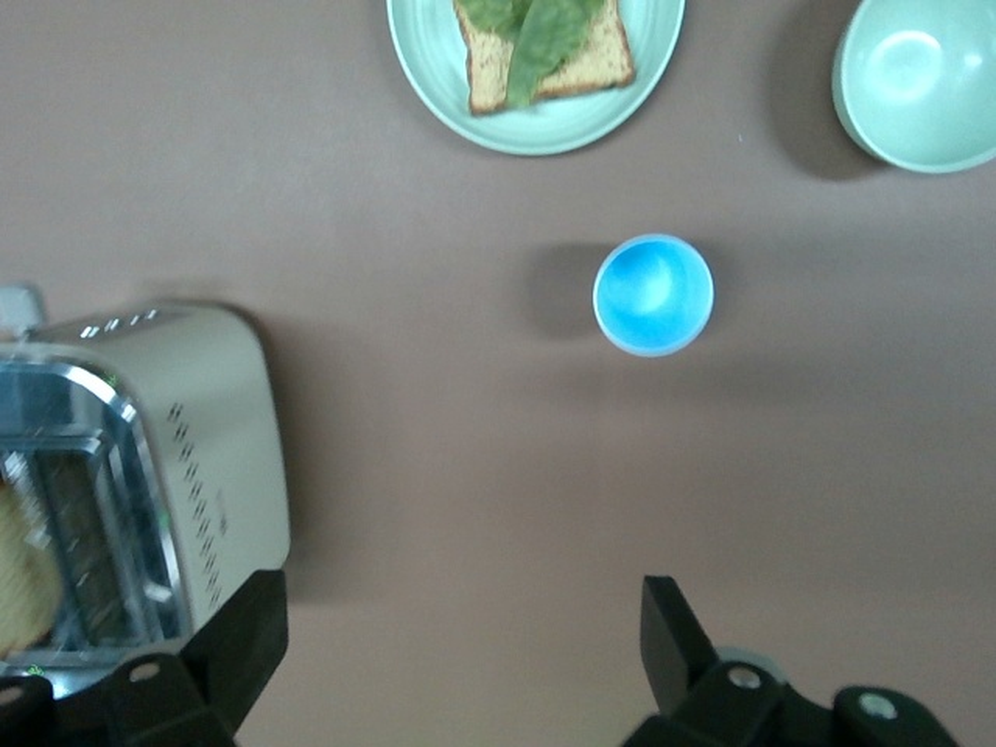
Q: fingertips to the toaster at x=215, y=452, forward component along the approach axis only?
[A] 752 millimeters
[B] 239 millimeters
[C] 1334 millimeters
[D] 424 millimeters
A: B
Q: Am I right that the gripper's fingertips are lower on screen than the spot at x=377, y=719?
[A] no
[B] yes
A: A
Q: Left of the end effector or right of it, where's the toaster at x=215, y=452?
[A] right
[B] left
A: B
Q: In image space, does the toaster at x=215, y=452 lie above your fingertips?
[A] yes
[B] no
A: A
